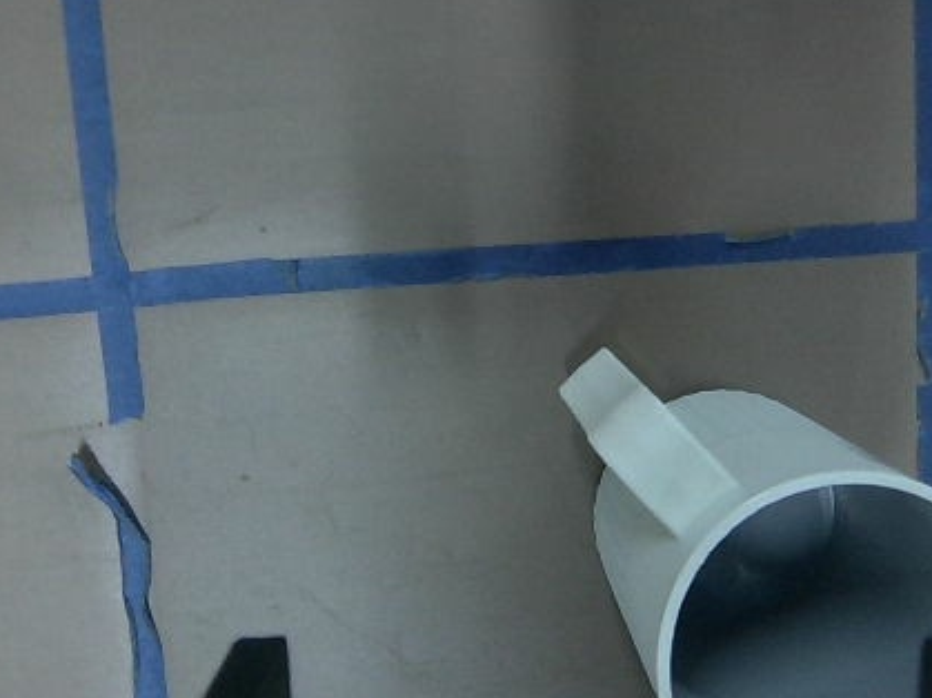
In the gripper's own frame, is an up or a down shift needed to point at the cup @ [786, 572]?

Move the gripper down.

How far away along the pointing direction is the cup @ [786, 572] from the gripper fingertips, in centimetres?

15.2 centimetres.

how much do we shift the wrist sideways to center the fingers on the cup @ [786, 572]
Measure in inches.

About 2.7 inches right, I think.

